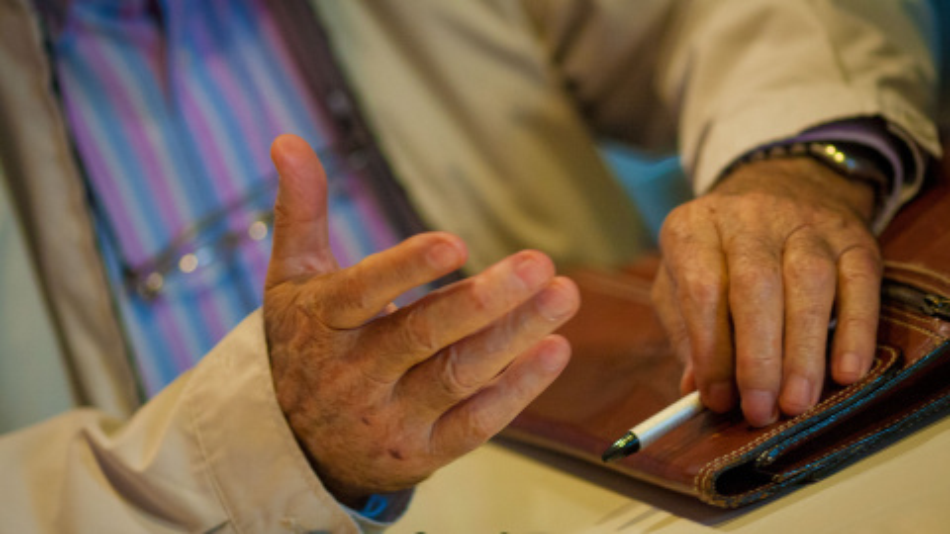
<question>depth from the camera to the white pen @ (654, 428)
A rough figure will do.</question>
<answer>Close to 54 centimetres.</answer>
